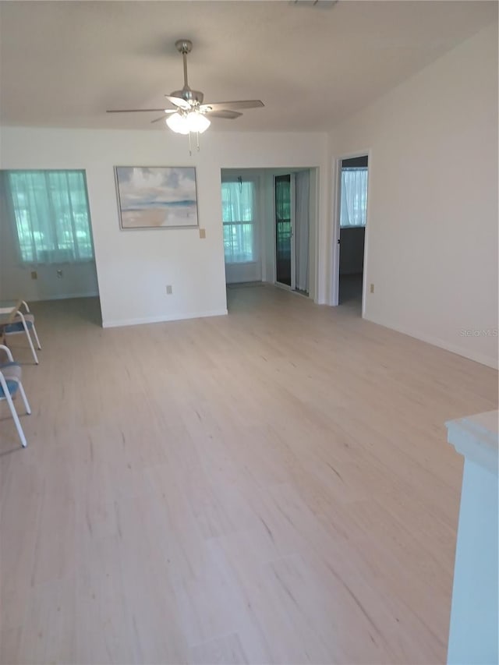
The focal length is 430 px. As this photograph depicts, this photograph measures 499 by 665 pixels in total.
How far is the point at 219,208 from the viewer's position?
577 cm

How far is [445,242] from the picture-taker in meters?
4.18

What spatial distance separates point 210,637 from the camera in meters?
1.49

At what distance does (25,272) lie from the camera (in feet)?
24.4

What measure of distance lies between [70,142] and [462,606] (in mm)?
5637

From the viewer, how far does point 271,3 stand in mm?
2584

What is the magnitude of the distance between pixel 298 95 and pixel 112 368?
3253mm

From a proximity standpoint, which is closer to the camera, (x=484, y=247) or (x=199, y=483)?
(x=199, y=483)

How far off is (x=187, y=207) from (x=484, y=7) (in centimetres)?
365

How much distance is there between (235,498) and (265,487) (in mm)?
173

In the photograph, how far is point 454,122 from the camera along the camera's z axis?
3904mm

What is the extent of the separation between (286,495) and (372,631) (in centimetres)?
78

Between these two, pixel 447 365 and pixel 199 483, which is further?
pixel 447 365

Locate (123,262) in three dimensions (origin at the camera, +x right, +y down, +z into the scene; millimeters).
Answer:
(-1609, -896, 5551)

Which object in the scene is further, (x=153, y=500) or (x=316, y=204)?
(x=316, y=204)

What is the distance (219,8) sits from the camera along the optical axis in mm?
2602

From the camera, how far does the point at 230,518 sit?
6.78ft

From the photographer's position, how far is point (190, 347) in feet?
15.5

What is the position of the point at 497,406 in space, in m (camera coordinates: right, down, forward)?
(1.75, 0.52, 3.07)

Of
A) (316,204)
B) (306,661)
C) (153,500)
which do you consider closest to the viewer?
(306,661)

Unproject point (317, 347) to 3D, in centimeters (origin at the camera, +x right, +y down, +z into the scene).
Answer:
(72, 16, 458)

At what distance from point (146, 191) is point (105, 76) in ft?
6.16

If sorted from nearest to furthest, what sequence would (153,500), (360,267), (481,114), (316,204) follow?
(153,500), (481,114), (316,204), (360,267)
